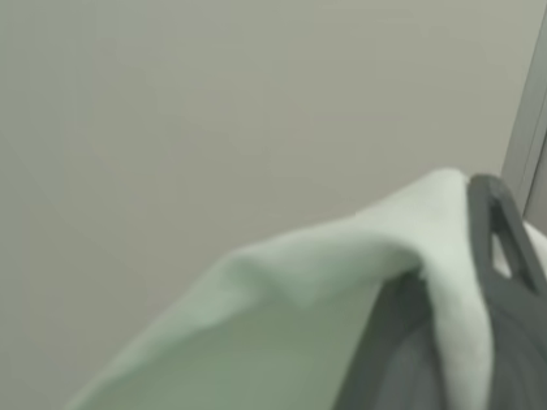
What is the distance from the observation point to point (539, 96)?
0.438 metres

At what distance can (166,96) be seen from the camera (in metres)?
0.420

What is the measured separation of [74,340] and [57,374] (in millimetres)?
23

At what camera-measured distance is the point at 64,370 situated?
0.451 meters

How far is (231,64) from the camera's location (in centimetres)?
41.9

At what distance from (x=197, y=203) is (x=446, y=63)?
0.612 ft

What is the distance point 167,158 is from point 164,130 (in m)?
0.017

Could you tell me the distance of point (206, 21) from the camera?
41.4 centimetres

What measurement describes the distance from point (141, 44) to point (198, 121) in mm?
55

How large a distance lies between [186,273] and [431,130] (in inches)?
7.20

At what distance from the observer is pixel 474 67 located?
42.9 centimetres

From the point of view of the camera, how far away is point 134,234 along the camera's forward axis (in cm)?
43.5

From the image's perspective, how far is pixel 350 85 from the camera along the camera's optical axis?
425 millimetres

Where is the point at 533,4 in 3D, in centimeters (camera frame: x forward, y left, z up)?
(42.4, -18.1, 14.5)

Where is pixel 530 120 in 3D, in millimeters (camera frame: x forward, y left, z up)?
(440, -184, 61)

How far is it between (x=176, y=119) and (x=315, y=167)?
3.49 inches

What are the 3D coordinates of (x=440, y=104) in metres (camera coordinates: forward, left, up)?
(0.432, -0.113, 0.070)

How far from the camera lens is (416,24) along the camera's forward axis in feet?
1.384
